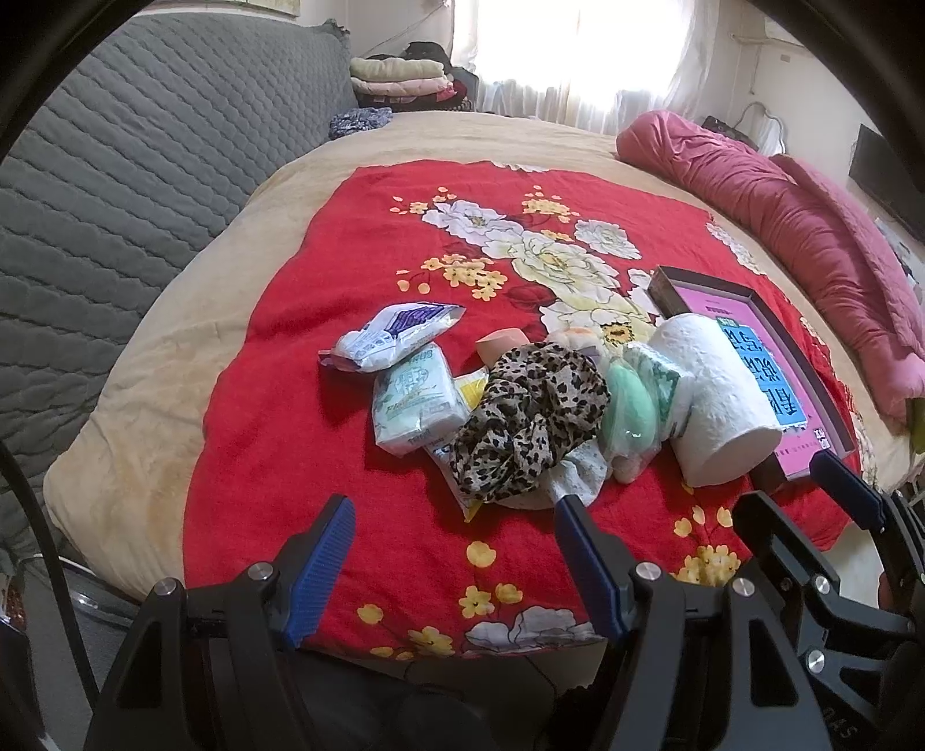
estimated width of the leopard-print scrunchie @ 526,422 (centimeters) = 6.0
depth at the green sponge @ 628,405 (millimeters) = 205
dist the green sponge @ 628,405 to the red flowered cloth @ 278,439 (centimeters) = 23.7
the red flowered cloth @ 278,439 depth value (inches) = 9.1
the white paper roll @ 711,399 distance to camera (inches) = 8.2
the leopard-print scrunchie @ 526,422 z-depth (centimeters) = 20.1
